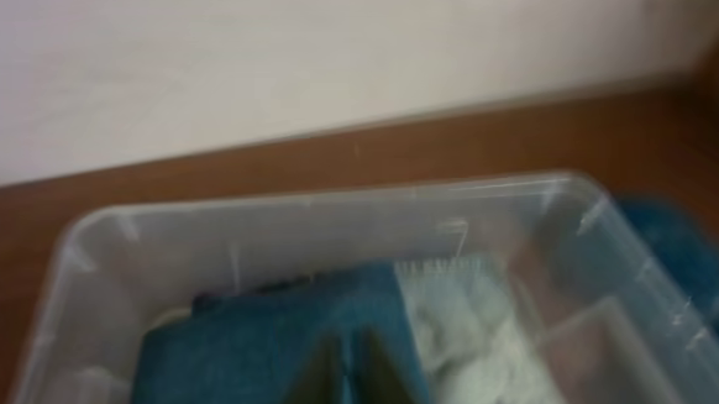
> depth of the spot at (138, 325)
30.9 centimetres
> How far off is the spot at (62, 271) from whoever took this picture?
25.5 centimetres
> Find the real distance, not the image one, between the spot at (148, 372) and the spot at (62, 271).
8.7 centimetres
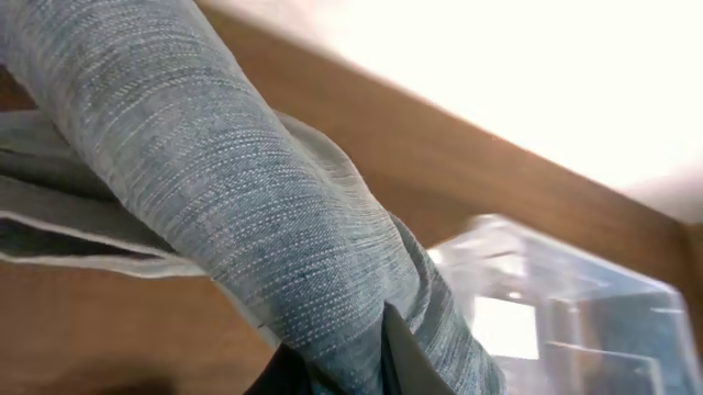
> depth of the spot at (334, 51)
47.6 centimetres
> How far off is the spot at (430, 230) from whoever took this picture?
46.6 centimetres
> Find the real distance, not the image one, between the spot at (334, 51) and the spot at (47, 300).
40.1 centimetres
